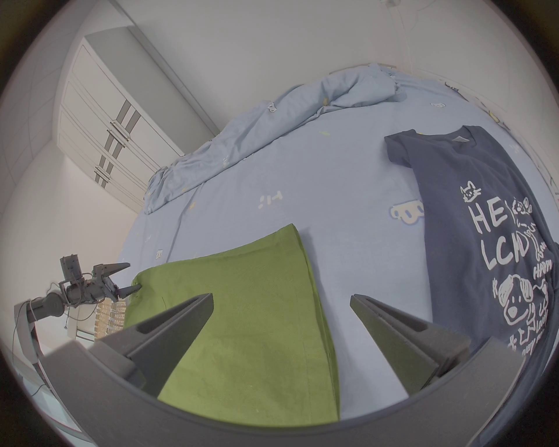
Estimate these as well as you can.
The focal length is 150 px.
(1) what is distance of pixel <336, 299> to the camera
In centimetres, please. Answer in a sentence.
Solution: In this image, the depth of pixel <336, 299> is roughly 14.9 centimetres.
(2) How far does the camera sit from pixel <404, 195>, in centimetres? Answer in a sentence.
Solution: The estimated depth of pixel <404, 195> from the camera is 16.9 centimetres.
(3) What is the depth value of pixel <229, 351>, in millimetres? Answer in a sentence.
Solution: Relative to the camera, pixel <229, 351> sits at a depth of 145 millimetres.
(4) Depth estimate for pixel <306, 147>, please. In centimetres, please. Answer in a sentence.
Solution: In this image, the depth of pixel <306, 147> is roughly 33.3 centimetres.
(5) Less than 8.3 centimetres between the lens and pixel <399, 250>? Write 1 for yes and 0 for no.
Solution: 0
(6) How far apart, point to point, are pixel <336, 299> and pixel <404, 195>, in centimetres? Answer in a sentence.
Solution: A straight line from pixel <336, 299> to pixel <404, 195> would be 16.6 centimetres long.
